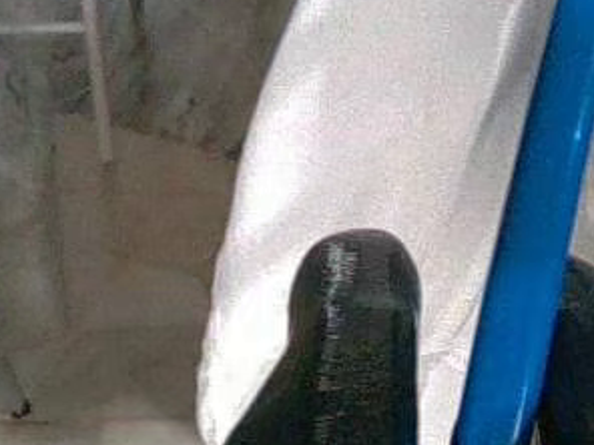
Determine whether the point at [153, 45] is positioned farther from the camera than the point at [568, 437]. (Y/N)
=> Y
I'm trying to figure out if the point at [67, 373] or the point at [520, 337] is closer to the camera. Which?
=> the point at [520, 337]
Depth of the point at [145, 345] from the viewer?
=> 99.7 cm
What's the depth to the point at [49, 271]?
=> 107.1 cm
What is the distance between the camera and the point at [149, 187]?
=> 116.2 cm
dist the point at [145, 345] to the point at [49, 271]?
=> 17.3 cm
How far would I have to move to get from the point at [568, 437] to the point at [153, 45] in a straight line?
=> 138.6 cm
